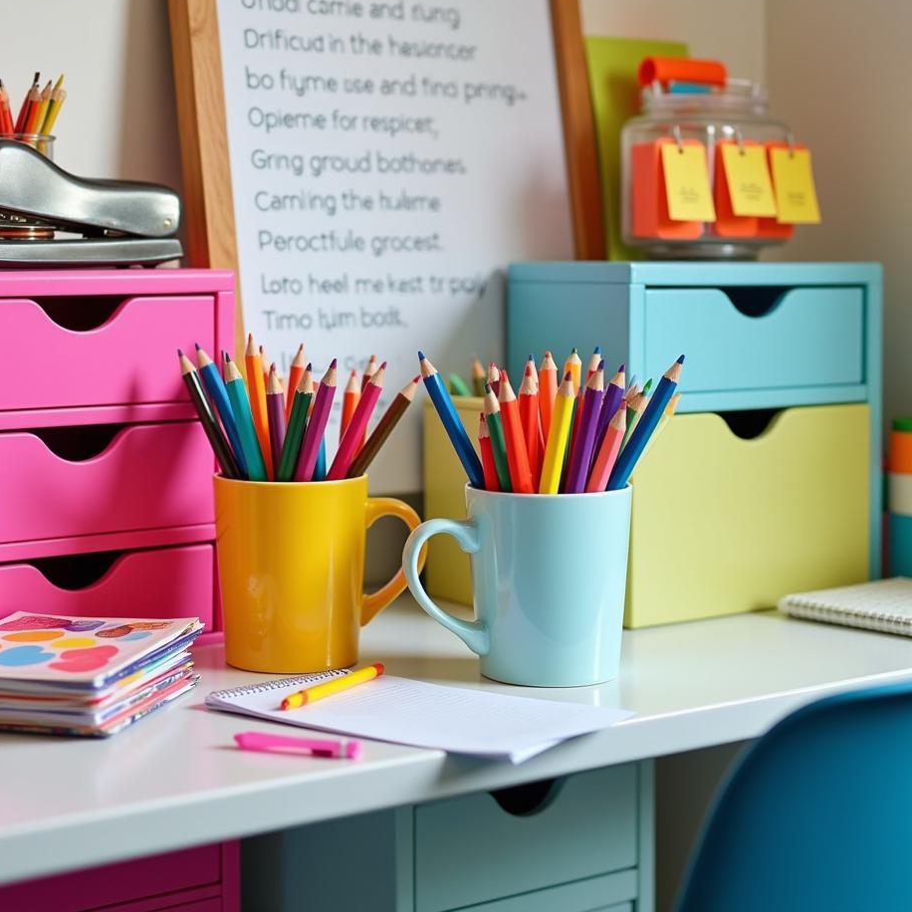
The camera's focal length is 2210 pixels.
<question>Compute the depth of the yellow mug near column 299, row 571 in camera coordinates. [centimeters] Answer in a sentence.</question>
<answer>From where the picture was taken, the yellow mug near column 299, row 571 is about 118 cm away.</answer>
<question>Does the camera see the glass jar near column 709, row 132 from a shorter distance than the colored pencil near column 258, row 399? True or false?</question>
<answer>false</answer>
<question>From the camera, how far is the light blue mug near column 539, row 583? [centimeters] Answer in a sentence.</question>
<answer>The depth of the light blue mug near column 539, row 583 is 117 cm.</answer>
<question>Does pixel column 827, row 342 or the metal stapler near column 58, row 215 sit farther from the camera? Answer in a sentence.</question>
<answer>In terms of distance to the camera, between pixel column 827, row 342 and the metal stapler near column 58, row 215 the larger belongs to pixel column 827, row 342.</answer>
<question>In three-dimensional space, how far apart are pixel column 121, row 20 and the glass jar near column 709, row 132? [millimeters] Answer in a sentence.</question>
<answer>distance from pixel column 121, row 20 to the glass jar near column 709, row 132 is roughly 390 mm</answer>
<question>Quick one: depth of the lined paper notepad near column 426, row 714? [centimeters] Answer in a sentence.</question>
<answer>In camera coordinates, the lined paper notepad near column 426, row 714 has a depth of 112 cm.</answer>
